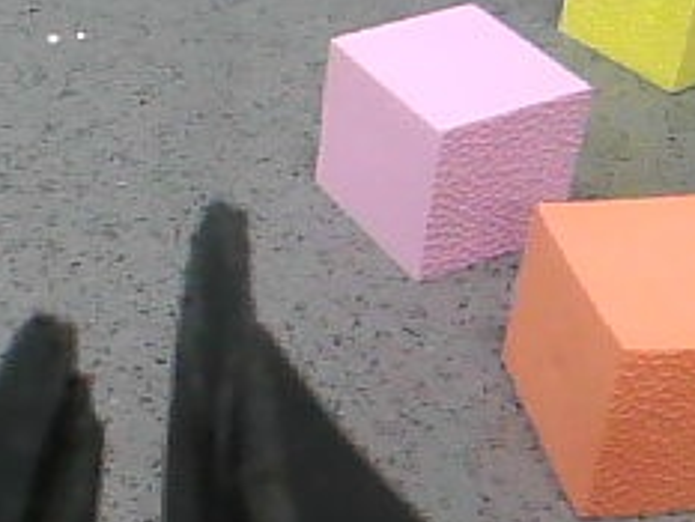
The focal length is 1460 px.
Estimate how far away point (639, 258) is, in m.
0.39
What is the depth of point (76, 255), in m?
0.48
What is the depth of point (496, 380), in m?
0.43
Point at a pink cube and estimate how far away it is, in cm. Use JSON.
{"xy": [448, 120], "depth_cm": 44.6}
